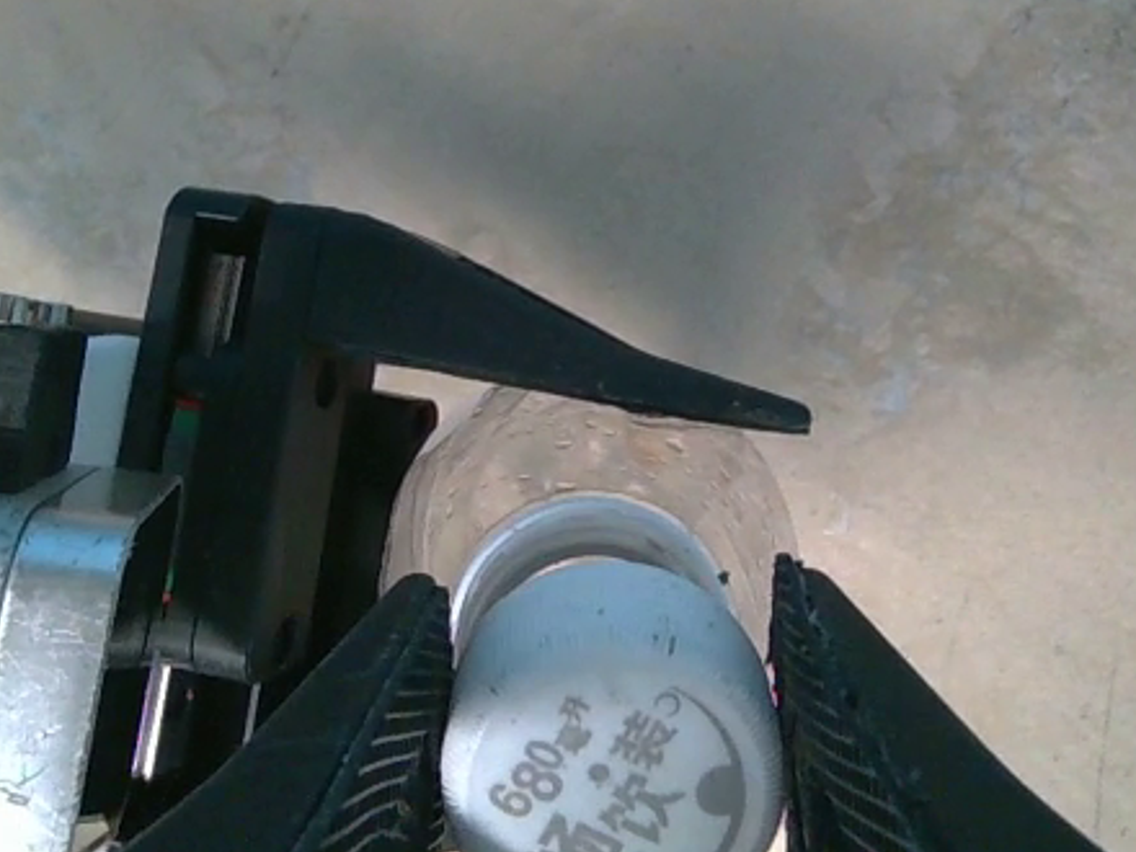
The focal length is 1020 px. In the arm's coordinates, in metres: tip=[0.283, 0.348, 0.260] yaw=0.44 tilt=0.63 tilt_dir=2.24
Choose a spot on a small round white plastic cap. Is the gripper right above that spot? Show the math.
Small round white plastic cap: at (610, 752)
Going straight down, the gripper lands at: (612, 625)
Gap right in the picture ≈ 0.002 m
Gap up in the picture ≈ -0.008 m
Picture right, in the arm's axes = (cos(yaw), sin(yaw)) = (cos(0.44), sin(0.44)) = (0.905, 0.426)
Picture up, in the arm's axes = (-sin(yaw), cos(yaw)) = (-0.426, 0.905)
Move = gap right * picture right + gap up * picture up = 0.002 * (0.905, 0.426) + (-0.008) * (-0.426, 0.905) = (0.005, -0.006) m
Target = tip + move = (0.283, 0.348) + (0.005, -0.006) = (0.288, 0.342) m
Length of the move = sqrt(0.005^2 + (-0.006)^2) = 0.008 m
Lined up (within 0.02 m)? 0.008 < 0.02, so yes
